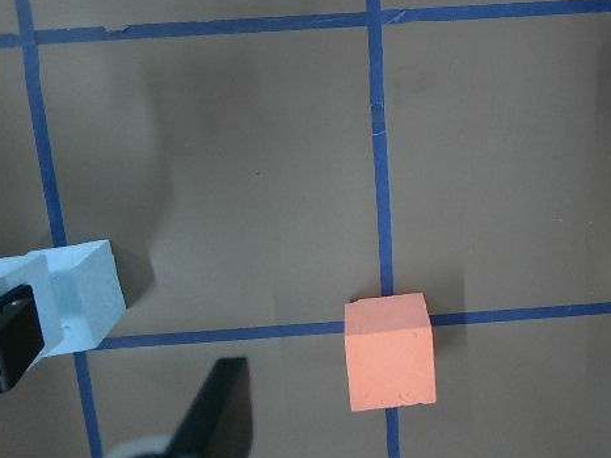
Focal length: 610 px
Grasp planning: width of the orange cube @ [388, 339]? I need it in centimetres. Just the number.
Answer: 6.0
